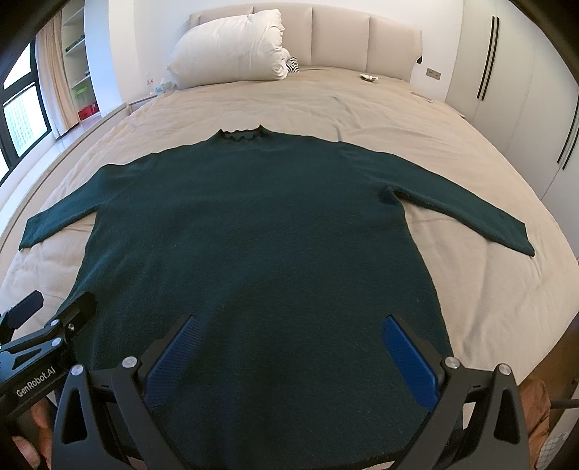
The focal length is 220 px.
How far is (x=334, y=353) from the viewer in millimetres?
169

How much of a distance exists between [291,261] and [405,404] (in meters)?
0.181

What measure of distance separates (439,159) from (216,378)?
58.3 centimetres

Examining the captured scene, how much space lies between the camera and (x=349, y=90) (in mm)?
779

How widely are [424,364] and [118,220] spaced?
377 millimetres

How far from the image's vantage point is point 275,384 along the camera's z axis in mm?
152

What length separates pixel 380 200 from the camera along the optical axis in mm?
278

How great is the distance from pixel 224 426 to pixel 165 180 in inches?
13.65

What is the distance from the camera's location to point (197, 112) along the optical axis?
1.854ft

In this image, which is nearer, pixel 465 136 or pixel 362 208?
pixel 362 208

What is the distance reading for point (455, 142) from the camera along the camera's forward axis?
49.5cm

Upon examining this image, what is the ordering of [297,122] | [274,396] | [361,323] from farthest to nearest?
[297,122] > [361,323] > [274,396]

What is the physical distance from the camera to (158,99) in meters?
0.768

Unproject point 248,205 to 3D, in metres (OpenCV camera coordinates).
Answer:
(-0.053, -0.057, 0.279)

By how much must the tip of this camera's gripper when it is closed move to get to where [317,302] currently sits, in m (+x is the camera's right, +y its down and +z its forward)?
(0.025, 0.012, 0.071)

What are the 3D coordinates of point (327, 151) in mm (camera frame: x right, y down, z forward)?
(69, -178, 372)

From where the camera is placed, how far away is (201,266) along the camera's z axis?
221 mm

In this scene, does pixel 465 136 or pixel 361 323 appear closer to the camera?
pixel 361 323

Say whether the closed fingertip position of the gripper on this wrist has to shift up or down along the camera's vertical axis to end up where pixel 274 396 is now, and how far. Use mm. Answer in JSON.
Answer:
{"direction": "down", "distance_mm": 79}

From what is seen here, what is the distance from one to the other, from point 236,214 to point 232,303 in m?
0.118

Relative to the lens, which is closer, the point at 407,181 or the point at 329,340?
the point at 329,340

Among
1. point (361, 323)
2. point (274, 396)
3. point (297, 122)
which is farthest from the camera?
point (297, 122)

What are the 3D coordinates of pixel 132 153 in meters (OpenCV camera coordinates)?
(-0.385, -0.235, 0.410)

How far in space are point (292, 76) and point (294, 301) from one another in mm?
1268

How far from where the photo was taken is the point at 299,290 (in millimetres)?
208

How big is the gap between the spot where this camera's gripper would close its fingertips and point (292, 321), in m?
0.065

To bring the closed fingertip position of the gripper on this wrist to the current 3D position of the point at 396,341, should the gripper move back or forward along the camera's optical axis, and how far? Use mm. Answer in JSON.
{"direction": "back", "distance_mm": 37}
